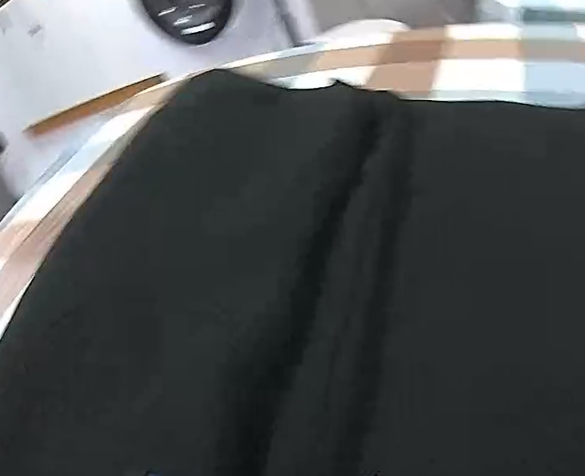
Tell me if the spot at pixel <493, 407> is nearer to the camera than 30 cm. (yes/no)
yes
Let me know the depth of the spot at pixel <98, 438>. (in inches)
Roughly 5.6 in.
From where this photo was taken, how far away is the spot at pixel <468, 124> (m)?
Close to 0.254 m.
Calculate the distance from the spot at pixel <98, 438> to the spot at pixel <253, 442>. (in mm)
54 mm or so.
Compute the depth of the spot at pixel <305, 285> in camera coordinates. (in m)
Depth: 0.177 m.
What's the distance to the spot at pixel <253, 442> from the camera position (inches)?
Somewhere near 5.4 in.
